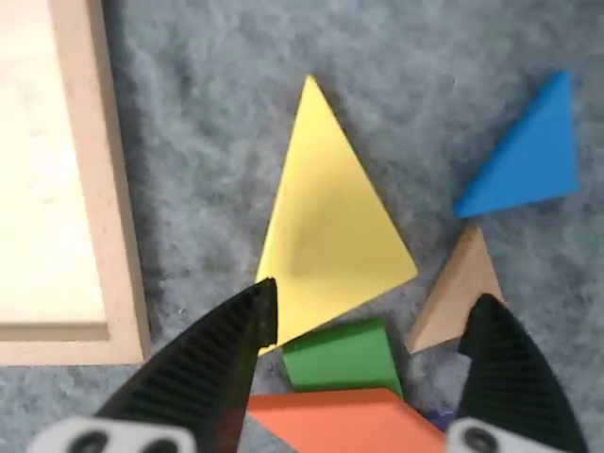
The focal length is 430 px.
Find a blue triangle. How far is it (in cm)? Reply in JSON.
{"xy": [528, 159], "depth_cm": 12.0}
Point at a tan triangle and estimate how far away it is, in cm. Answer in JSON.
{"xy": [457, 298], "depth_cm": 13.6}
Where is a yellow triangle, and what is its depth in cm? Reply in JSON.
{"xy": [330, 216], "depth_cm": 12.9}
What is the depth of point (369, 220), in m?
0.130
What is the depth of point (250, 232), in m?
0.137
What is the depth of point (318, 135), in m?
0.121
